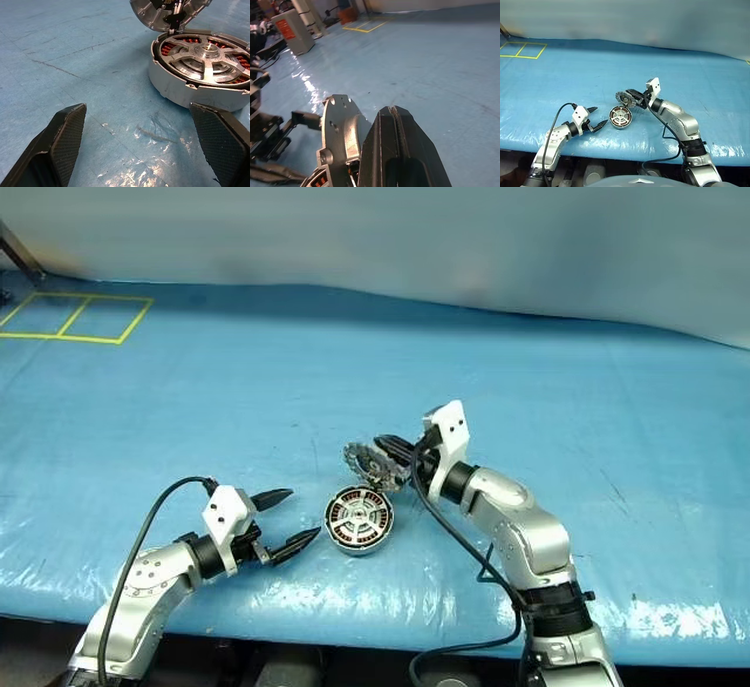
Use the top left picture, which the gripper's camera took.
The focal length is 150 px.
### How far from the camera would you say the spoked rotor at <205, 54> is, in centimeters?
12.2 cm

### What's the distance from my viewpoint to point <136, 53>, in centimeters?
18.4 cm

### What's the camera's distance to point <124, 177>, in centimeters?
9.4 cm

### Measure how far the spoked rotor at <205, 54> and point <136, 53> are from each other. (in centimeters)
8.2 cm

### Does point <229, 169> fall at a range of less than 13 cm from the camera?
yes

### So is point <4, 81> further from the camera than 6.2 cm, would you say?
yes

